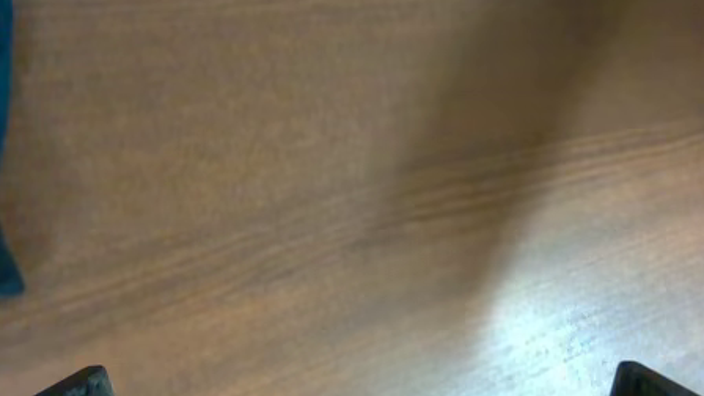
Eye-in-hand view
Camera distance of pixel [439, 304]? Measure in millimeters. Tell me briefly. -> The distance between the lens and pixel [439, 304] is 362 millimeters.
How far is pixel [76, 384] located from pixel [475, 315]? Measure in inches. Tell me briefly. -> Pixel [76, 384] and pixel [475, 315] sit about 13 inches from each other.
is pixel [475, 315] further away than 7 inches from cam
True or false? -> true
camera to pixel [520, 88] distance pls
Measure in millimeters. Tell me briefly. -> Pixel [520, 88] appears at a camera distance of 405 millimeters.
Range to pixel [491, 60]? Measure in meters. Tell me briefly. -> The estimated depth of pixel [491, 60] from the camera is 0.40 meters.
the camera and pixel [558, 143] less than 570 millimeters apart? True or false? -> true
